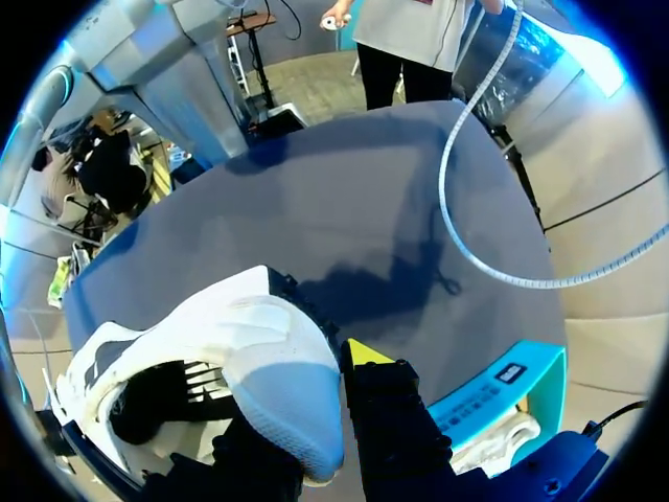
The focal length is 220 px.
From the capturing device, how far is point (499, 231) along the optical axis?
1.292ft

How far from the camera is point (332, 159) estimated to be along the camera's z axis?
42.0 centimetres

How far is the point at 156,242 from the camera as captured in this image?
0.390m

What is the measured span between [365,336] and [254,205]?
0.316m

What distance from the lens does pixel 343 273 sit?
14.92 inches

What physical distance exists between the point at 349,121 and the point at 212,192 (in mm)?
343

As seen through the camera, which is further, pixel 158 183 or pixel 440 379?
pixel 158 183

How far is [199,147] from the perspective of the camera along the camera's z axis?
633mm

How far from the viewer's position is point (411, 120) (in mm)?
445

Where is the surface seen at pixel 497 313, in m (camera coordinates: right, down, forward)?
(0.346, 0.120, 0.361)

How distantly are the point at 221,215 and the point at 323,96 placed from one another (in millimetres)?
1521

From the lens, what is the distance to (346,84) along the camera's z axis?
4.649ft

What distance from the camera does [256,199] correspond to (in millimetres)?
405

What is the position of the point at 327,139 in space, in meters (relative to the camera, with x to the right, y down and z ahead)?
(-0.011, -0.250, 0.430)

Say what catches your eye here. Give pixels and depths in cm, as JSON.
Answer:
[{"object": "box", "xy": [496, 392], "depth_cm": 25.1}]

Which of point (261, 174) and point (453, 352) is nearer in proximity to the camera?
point (453, 352)

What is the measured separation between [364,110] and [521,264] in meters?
1.471

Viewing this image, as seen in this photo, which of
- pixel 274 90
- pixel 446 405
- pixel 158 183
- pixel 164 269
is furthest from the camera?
pixel 274 90
